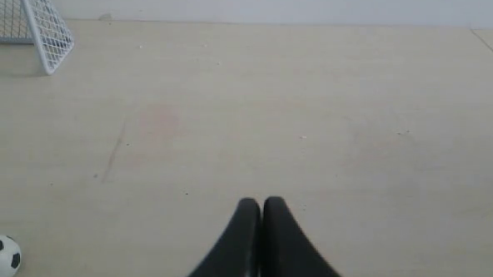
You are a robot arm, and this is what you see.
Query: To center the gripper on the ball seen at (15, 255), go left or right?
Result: left
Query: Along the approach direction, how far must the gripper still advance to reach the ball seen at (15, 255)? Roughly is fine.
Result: around 14 centimetres
